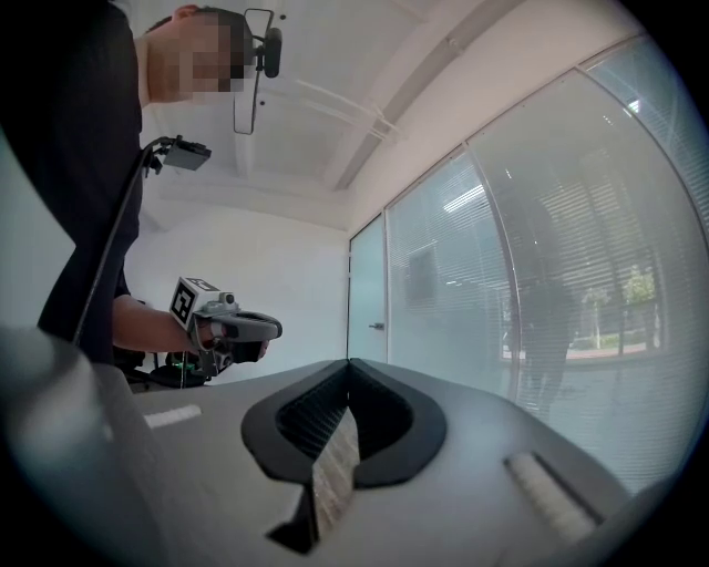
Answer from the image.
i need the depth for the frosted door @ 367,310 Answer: Roughly 1.8 metres.
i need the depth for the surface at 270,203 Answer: Roughly 2.2 metres.
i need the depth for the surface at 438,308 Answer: Roughly 1.0 metres.
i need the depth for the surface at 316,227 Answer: Roughly 2.4 metres.
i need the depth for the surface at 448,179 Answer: Roughly 1.0 metres.
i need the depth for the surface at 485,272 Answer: Roughly 0.8 metres.
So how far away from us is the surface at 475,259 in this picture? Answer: Roughly 0.8 metres.
